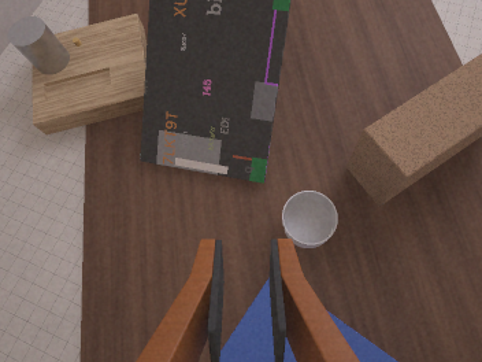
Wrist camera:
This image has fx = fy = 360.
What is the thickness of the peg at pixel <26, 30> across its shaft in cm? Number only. 3
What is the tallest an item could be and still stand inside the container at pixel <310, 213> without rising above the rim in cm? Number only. 2
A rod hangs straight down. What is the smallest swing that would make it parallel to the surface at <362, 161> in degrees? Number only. 0
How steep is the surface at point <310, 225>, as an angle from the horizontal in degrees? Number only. 0
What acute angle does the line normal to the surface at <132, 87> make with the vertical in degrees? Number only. 0
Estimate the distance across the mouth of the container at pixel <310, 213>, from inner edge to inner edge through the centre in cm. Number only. 4
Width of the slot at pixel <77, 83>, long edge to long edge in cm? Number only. 2
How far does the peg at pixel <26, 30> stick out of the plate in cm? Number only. 4
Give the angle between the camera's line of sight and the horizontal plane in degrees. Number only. 70
